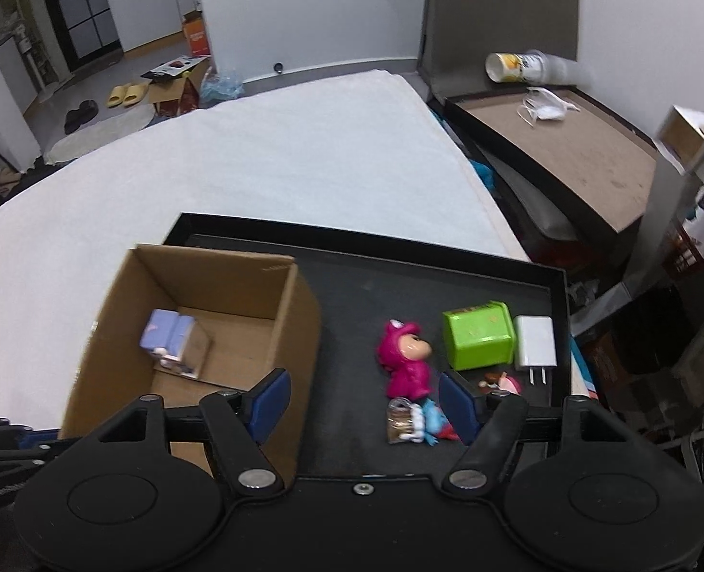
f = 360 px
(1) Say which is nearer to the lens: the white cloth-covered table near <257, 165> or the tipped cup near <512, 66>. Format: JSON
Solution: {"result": "white cloth-covered table"}
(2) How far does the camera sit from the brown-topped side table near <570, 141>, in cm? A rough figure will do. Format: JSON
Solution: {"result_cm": 53}
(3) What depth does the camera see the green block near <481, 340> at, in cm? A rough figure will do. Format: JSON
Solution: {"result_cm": 26}
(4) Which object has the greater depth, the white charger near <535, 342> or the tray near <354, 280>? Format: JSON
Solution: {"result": "tray"}
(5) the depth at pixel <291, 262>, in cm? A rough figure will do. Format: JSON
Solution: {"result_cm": 24}
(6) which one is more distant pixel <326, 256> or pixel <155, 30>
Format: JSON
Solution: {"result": "pixel <155, 30>"}
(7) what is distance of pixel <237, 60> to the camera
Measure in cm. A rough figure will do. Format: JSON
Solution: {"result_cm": 125}
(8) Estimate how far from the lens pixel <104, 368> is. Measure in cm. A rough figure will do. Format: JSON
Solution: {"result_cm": 23}
